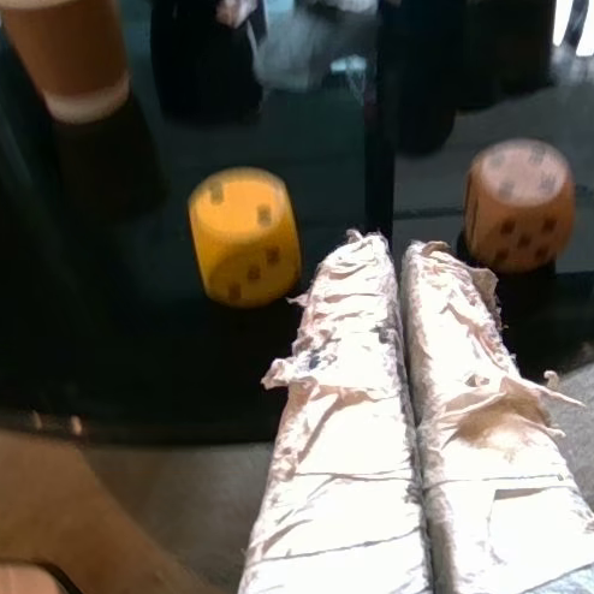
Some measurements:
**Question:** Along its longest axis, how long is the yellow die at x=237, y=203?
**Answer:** 0.073m

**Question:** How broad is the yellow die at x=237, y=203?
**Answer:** 0.051m

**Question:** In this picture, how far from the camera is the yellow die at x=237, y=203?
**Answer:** 0.393m

